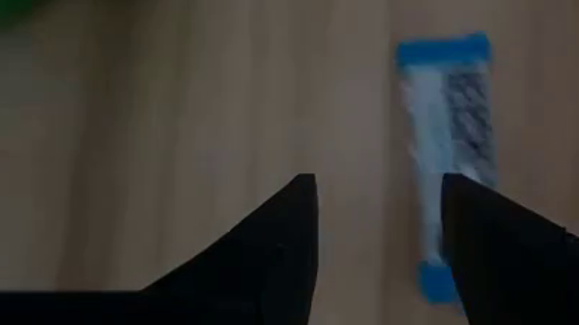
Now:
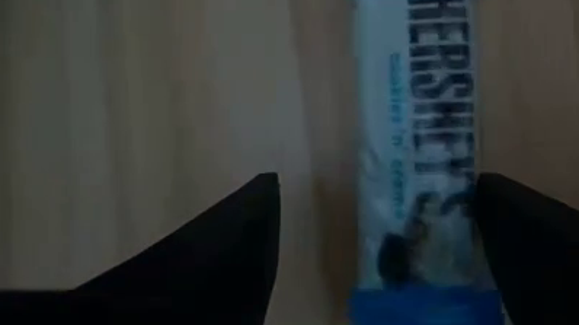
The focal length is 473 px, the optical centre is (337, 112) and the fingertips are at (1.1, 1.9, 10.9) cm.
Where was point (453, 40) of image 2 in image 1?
[477, 102]
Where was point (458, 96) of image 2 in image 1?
[483, 137]
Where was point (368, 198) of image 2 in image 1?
[427, 207]
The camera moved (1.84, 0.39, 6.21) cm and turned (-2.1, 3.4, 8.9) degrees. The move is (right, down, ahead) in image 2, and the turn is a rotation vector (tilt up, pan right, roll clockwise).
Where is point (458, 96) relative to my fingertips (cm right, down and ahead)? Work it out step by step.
In image 1: (483, 137)
Lens distortion: small
Without the rotation = (483, 137) rotated by (2.1, -3.4, -8.9) degrees = (454, 99)
Parallax in x = 454 − 458 = -4 px, too small to triangulate
Depth ≈ 10.8 cm
Right of the camera = (x − centre x) × depth ÷ focal length = (458 − 337) × 10.8 ÷ 473 = 2.8 cm
Down from the camera = (y − centre y) × depth ÷ focal length = (96 − 112) × 10.8 ÷ 473 = -0.4 cm
Offset = (right, down, depth) − fingertips = (2.8, -0.4, 10.8) − (1.1, 1.9, 10.9) = (1.7, -2.3, -0.1) cm
Between the fingers? no
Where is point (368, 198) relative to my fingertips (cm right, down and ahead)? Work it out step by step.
In image 1: (427, 207)
Lens distortion: small
Without the rotation = (427, 207) rotated by (2.1, -3.4, -8.9) degrees = (410, 176)
Parallax in x = 410 − 368 = 42 px
Pixels from centre = 410 − 337 = 73 px
Depth = (focal length × move right − pixels from centre × move ahead) ÷ parallax = (473 × 1.84 − 73 × 6.21) ÷ 42 = (870.32 − 453.33) ÷ 42 = 416.99 ÷ 42 = 9.9 cm
Right of the camera = (x − centre x) × depth ÷ focal length = (368 − 337) × 9.9 ÷ 473 = 0.6 cm
Down from the camera = (y − centre y) × depth ÷ focal length = (198 − 112) × 9.9 ÷ 473 = 1.8 cm
Offset = (right, down, depth) − fingertips = (0.6, 1.8, 9.9) − (1.1, 1.9, 10.9) = (-0.5, -0.1, -1.0) cm
Between the fingers? yes
